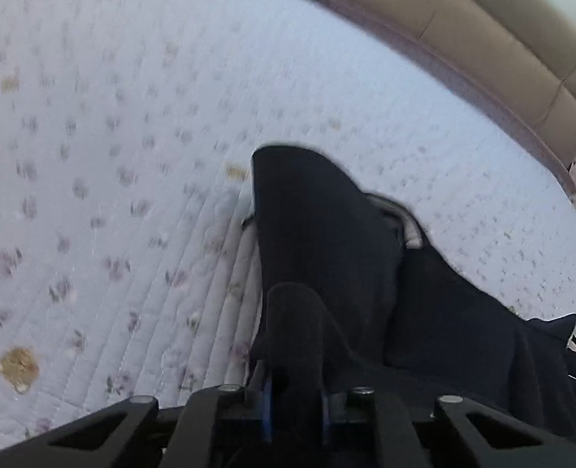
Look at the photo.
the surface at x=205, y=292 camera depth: 24.0 cm
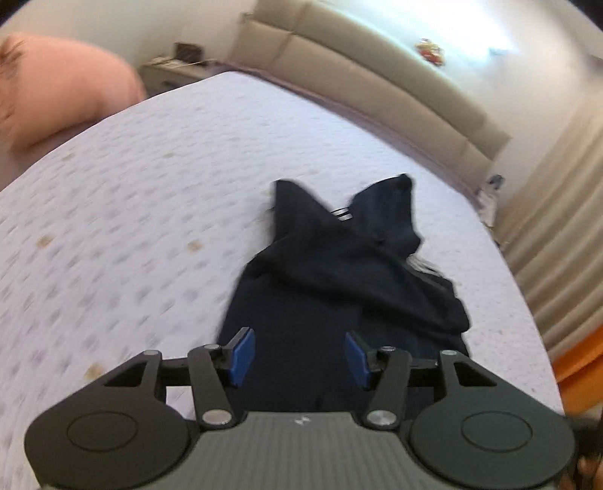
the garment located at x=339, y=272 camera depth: 44.8 cm
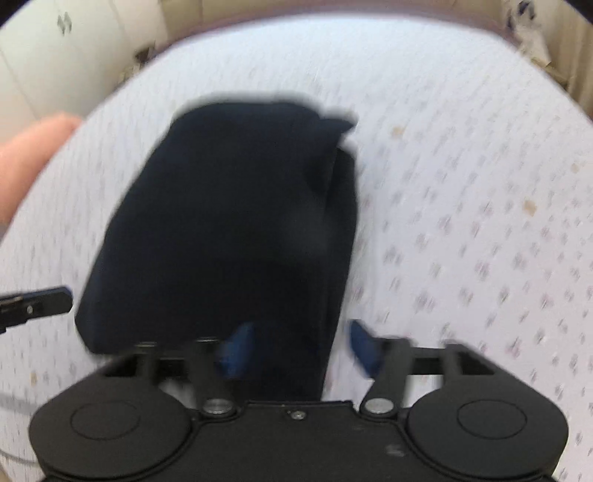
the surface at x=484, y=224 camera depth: 25.6 cm
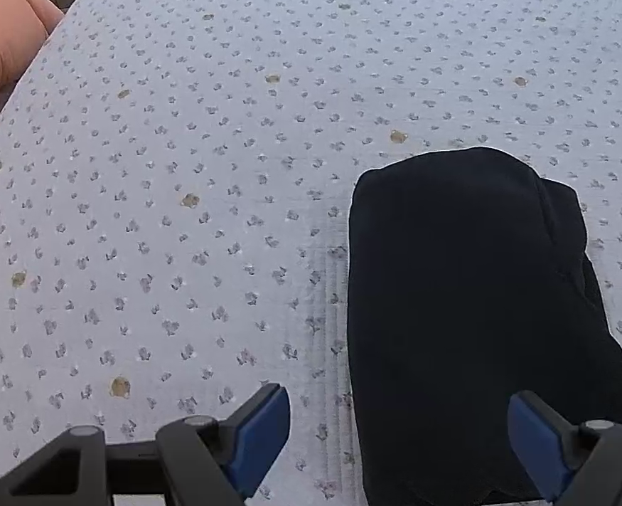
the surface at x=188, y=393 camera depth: 46.0 cm
